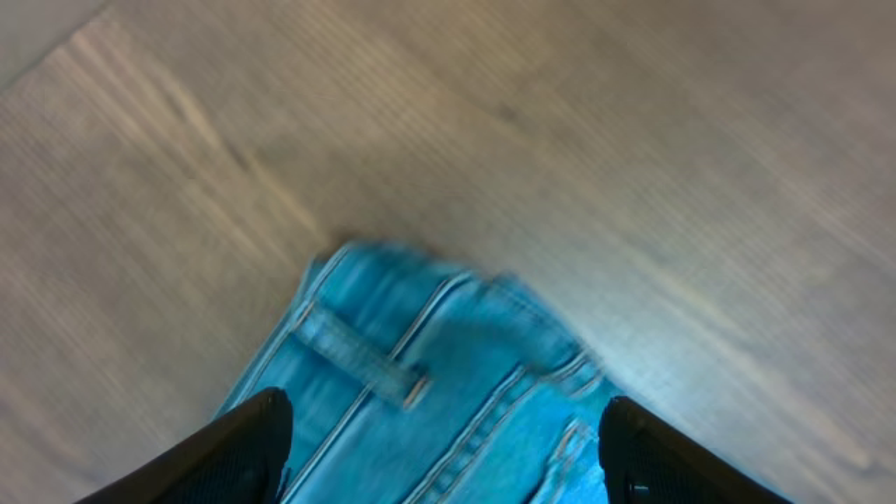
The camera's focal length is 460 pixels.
Give the distance from the end effector fingertips to the denim at (445,387). Tell me briefly.
Answer: Straight-line range from the fingertips to the denim at (445,387): 14.5cm.
